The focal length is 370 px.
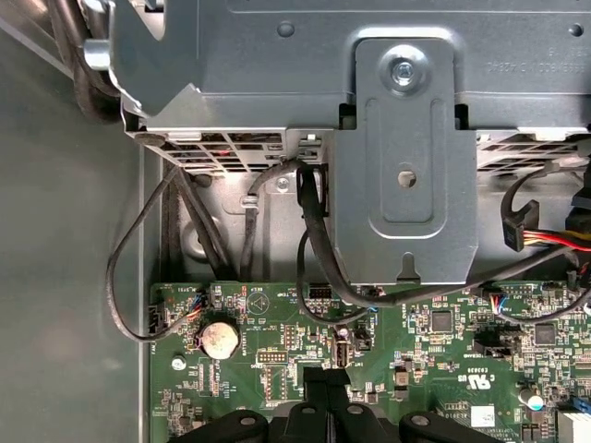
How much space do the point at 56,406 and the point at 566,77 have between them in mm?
211

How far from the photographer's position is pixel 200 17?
0.121 metres

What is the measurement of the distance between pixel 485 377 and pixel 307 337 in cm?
10.1

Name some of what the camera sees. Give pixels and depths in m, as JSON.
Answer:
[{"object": "grey metal drive bracket", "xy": [406, 149], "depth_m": 0.122}]

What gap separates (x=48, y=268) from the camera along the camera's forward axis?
0.407ft

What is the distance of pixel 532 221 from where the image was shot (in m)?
0.165

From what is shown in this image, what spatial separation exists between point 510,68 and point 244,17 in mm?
93

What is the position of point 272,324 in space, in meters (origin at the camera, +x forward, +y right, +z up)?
(0.202, -0.013, -0.054)

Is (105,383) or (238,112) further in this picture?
(105,383)

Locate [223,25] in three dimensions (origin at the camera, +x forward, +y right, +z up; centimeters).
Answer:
(12.3, -2.4, 6.8)

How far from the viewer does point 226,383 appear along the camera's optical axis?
201 millimetres

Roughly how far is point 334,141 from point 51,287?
11.0cm

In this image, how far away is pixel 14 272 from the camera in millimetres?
109

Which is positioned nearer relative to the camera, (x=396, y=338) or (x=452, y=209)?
(x=452, y=209)

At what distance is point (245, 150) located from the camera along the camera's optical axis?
15.9cm

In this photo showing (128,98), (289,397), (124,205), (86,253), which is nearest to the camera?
(128,98)

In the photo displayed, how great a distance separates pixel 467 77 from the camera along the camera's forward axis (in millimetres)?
124

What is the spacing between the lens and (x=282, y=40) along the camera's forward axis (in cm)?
12.4
